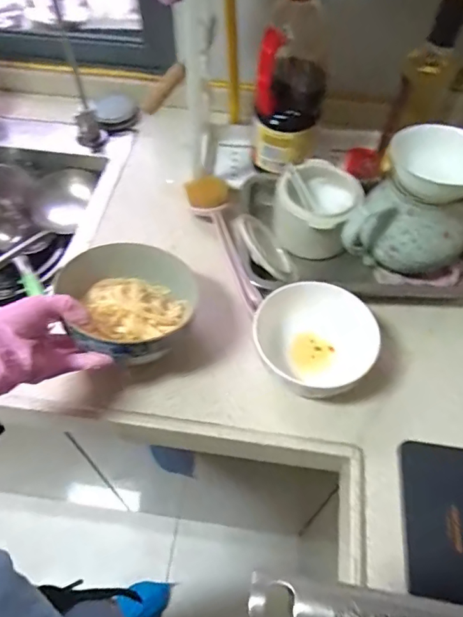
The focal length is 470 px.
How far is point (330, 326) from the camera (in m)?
0.50
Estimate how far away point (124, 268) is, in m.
0.48
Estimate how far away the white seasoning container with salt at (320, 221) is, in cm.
63.3
